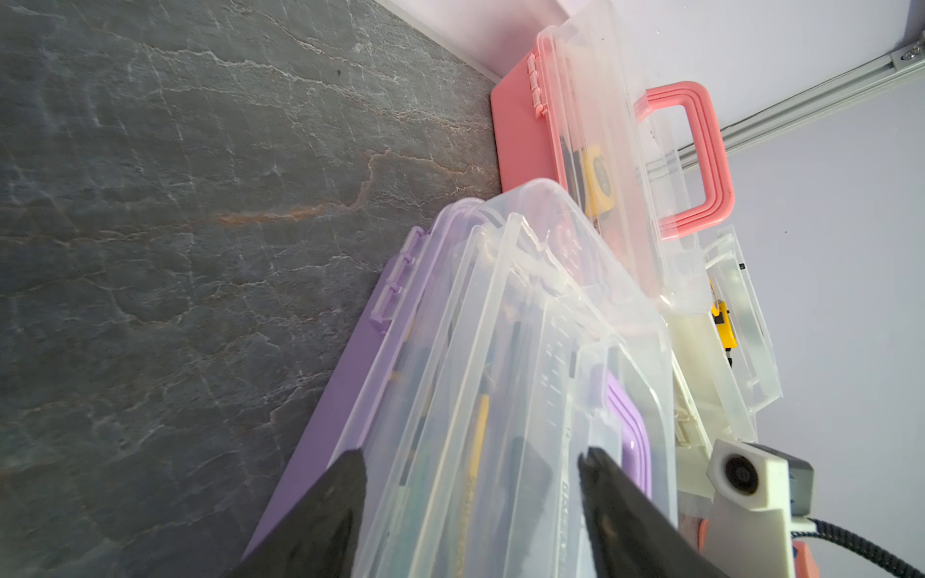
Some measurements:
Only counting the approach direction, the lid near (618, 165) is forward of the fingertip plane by 203 millimetres.
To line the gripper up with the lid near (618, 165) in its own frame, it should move 119 millimetres right and 51 millimetres up.
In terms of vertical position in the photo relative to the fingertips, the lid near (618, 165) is further up.
